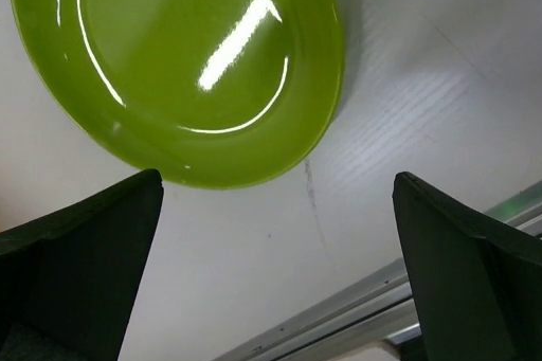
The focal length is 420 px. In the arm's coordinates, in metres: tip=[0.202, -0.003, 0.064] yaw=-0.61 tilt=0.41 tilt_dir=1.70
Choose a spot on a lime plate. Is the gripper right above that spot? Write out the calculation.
Lime plate: at (175, 5)
Where the gripper would land: (306, 120)
Offset right in the picture ≈ -0.060 m
Offset up in the picture ≈ 0.044 m
Picture right, in the arm's axes = (cos(yaw), sin(yaw)) = (cos(-0.61), sin(-0.61)) = (0.820, -0.573)
Picture up, in the arm's axes = (-sin(yaw), cos(yaw)) = (0.573, 0.820)
Move = offset right · picture right + offset up · picture up = -0.060 · (0.820, -0.573) + 0.044 · (0.573, 0.820) = (-0.024, 0.070) m
Target = tip + move = (0.202, -0.003) + (-0.024, 0.070) = (0.178, 0.067) m
Length of the move = √((-0.024)² + 0.070²) = 0.074 m
Lined up (within 0.02 m)? 0.074 ≥ 0.02, so no
